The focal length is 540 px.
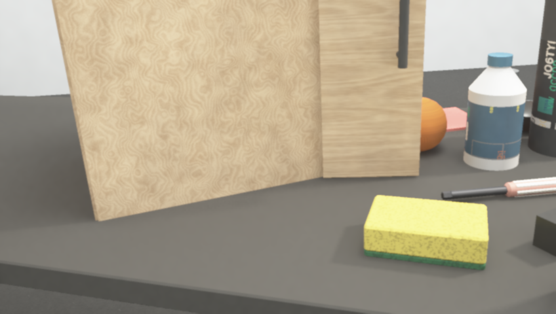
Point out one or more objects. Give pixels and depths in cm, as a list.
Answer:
- bottle [495, 116]: 68.1 cm
- sponge [427, 231]: 50.2 cm

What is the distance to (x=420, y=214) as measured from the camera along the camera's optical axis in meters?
0.535

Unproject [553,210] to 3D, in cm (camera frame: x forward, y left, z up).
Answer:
(52.8, -27.0, -5.2)

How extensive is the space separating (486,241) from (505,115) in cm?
25.1

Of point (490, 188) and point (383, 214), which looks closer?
point (383, 214)

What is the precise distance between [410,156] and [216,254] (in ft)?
0.950

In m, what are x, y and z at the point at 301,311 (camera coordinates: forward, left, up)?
(0.471, -0.020, -0.135)

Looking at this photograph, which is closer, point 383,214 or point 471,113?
point 383,214

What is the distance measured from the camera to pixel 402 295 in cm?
46.9

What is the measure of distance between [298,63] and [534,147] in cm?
36.5

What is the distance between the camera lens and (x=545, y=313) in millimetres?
437

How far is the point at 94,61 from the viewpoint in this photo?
57.4 cm

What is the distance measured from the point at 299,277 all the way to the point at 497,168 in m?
0.348

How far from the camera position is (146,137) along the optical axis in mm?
620

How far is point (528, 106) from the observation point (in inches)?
34.84

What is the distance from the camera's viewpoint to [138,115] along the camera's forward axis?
609mm

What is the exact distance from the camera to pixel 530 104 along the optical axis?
34.78 inches

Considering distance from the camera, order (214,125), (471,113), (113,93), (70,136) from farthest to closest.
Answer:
(70,136) → (471,113) → (214,125) → (113,93)
